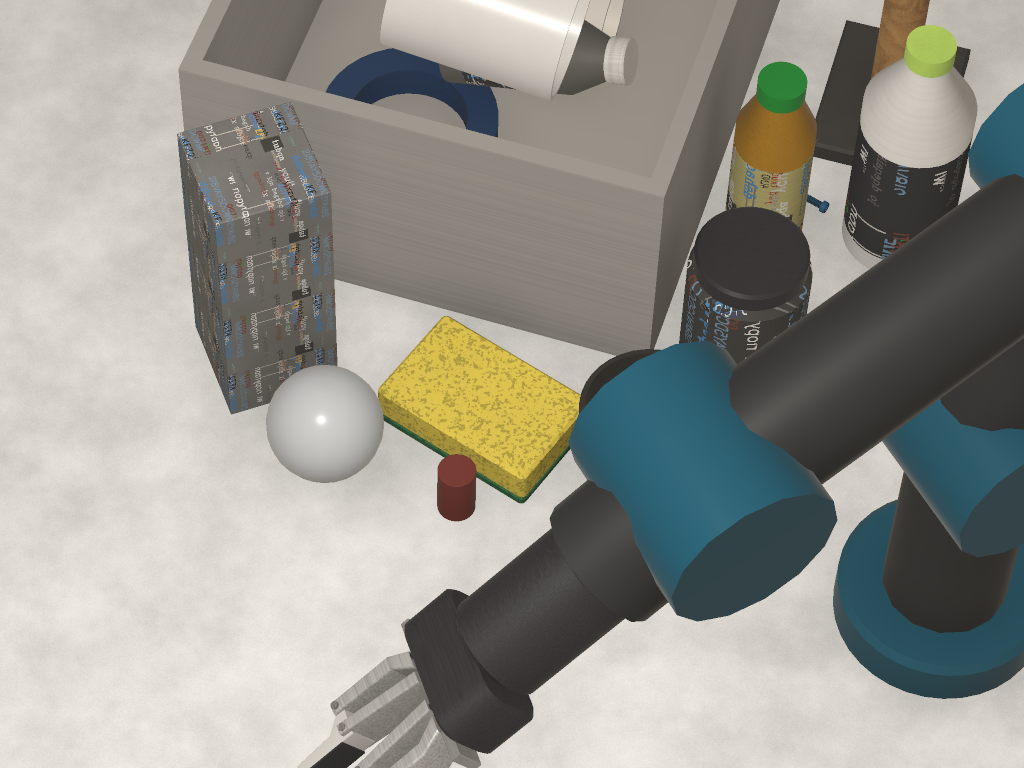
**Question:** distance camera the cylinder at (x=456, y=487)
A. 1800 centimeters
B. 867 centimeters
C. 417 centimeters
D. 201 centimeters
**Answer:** D.

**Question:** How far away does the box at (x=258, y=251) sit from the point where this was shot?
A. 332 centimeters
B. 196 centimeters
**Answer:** B.

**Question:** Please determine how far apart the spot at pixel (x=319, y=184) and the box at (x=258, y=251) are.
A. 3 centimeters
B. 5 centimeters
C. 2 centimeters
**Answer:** B.

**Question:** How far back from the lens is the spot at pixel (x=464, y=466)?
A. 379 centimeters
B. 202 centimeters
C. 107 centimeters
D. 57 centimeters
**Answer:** B.

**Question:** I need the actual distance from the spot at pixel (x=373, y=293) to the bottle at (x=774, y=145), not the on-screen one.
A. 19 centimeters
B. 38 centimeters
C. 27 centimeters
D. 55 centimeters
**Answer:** C.

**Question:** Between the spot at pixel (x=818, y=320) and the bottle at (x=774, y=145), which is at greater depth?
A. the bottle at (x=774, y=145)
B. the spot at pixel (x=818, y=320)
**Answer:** A.

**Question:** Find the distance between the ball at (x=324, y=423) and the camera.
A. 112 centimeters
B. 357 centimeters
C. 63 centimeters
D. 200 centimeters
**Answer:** D.

